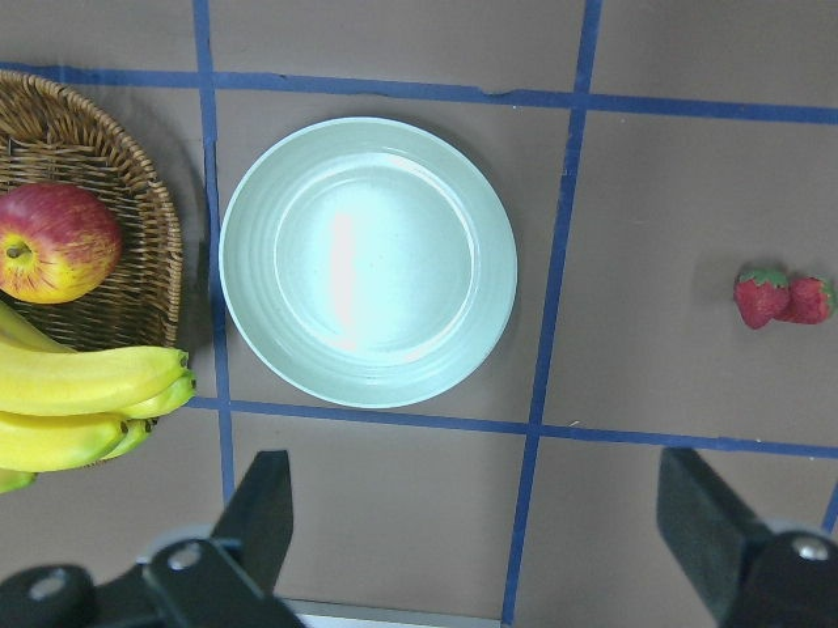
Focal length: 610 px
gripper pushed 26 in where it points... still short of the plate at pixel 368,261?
no
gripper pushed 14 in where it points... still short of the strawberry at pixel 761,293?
no
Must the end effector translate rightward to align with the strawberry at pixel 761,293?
yes
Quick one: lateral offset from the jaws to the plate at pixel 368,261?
It comes to 0.059 m to the left.
